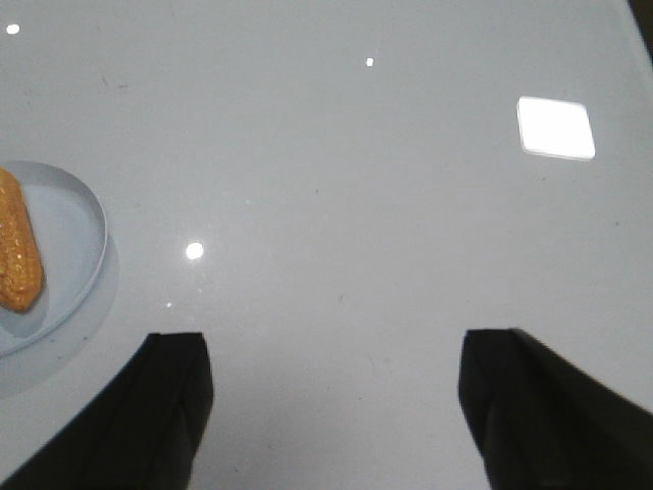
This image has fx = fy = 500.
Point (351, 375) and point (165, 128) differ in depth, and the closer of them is point (351, 375).
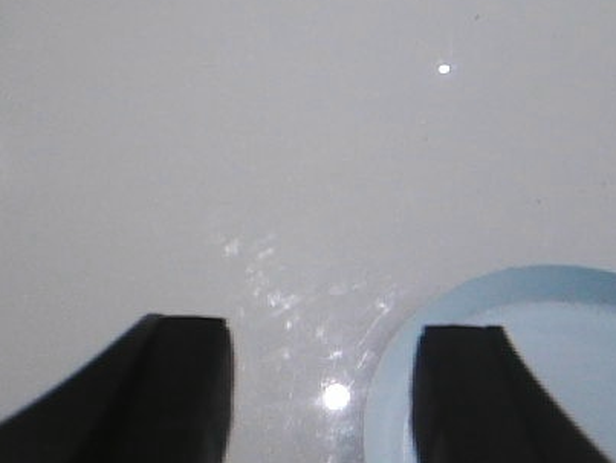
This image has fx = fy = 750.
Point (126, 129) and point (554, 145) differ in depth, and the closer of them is point (554, 145).
